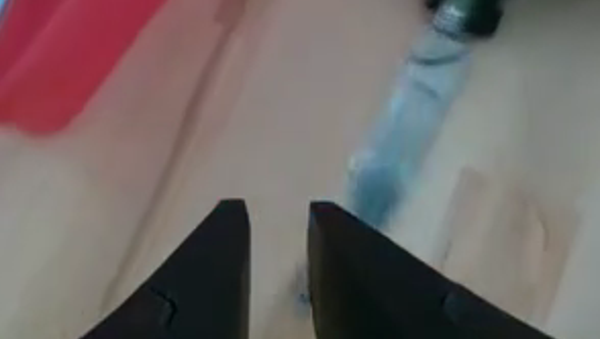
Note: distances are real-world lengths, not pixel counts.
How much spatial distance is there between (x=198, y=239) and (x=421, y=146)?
17.3 cm

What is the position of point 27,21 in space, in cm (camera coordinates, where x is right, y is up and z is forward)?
(-11.3, 6.1, 25.9)

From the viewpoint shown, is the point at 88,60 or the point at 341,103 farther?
the point at 341,103

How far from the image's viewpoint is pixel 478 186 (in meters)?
0.25

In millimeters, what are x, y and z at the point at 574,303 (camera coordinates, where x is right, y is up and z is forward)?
(91, -44, 240)

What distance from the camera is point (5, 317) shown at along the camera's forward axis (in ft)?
0.79

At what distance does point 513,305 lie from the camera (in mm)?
240

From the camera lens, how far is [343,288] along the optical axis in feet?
0.28

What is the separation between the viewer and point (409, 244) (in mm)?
244

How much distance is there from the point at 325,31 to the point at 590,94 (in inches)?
3.90

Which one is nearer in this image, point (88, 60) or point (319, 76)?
point (88, 60)

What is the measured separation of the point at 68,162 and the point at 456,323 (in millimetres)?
210

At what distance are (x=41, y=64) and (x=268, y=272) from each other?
0.353 ft

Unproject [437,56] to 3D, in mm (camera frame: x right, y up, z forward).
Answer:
(51, 43, 256)

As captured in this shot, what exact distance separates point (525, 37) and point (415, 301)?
20.7 cm

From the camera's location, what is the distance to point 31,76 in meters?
0.20

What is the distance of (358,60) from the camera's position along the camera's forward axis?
25.7cm

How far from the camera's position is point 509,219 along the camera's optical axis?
24.5 cm

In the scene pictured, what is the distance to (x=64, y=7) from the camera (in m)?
0.19

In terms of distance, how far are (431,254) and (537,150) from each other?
5.4 cm
